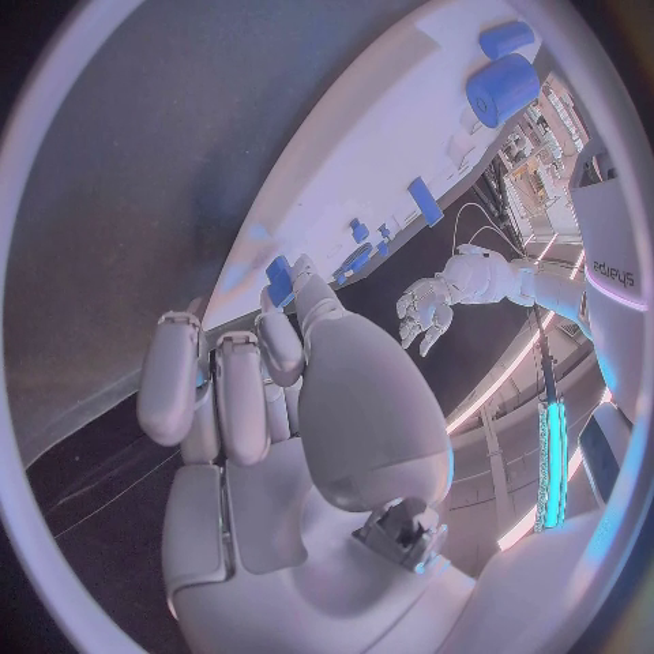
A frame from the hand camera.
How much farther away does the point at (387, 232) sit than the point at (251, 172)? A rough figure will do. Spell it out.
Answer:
eighteen centimetres
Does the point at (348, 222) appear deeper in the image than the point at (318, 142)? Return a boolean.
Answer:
true
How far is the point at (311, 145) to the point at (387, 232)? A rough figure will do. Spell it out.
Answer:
twenty-two centimetres
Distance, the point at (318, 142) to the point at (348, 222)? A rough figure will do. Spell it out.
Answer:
eight centimetres
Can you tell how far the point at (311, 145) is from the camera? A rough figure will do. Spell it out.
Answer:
six centimetres
